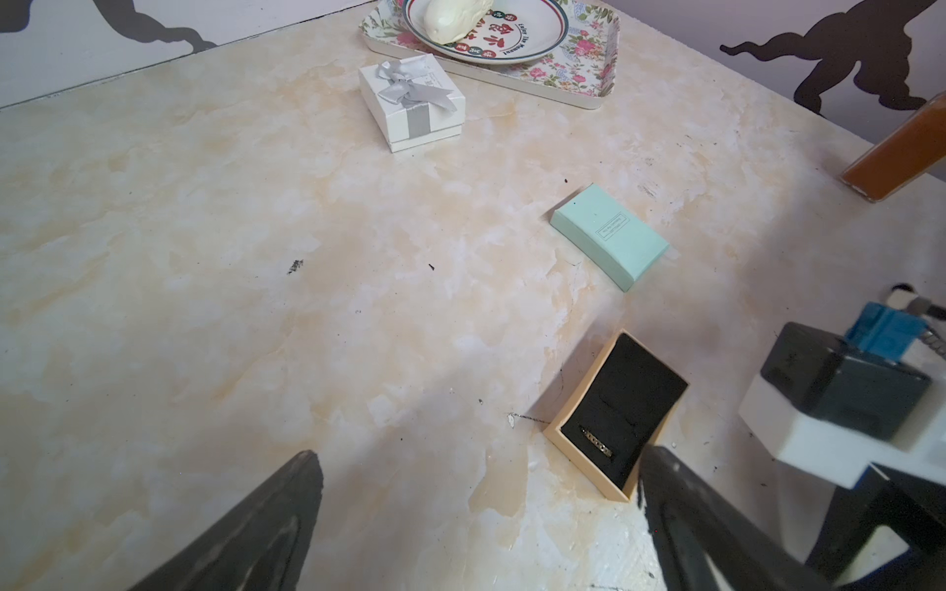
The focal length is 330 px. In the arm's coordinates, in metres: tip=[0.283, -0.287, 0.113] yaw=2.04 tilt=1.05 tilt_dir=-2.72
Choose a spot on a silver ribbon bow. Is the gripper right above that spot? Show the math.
Silver ribbon bow: at (409, 93)
Spot straight below the gripper: (460, 489)
Error right in the picture ~ -0.053 m
Error up in the picture ~ 0.275 m
Picture right, in the arm's axes = (cos(yaw), sin(yaw)) = (cos(2.04), sin(2.04)) = (-0.452, 0.892)
Picture up, in the arm's axes = (-sin(yaw), cos(yaw)) = (-0.892, -0.452)
Move = error right * picture right + error up * picture up = -0.053 * (-0.452, 0.892) + 0.275 * (-0.892, -0.452) = (-0.221, -0.172) m
New position = tip + move = (0.283, -0.287) + (-0.221, -0.172) = (0.062, -0.459) m
Length of the move = sqrt((-0.221)**2 + (-0.172)**2) = 0.280 m
Lined up (within 0.02 m)? 0.280 >= 0.02, so no
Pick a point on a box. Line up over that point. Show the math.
Box: at (412, 121)
Spot straight below the gripper: (460, 489)
Error right in the picture ~ -0.050 m
Error up in the picture ~ 0.257 m
Picture right, in the arm's axes = (cos(yaw), sin(yaw)) = (cos(2.04), sin(2.04)) = (-0.452, 0.892)
Picture up, in the arm's axes = (-sin(yaw), cos(yaw)) = (-0.892, -0.452)
Move = error right * picture right + error up * picture up = -0.050 * (-0.452, 0.892) + 0.257 * (-0.892, -0.452) = (-0.207, -0.161) m
New position = tip + move = (0.283, -0.287) + (-0.207, -0.161) = (0.076, -0.448) m
Length of the move = sqrt((-0.207)**2 + (-0.161)**2) = 0.262 m
Lined up before moving (within 0.02 m)? 0.262 >= 0.02, so no
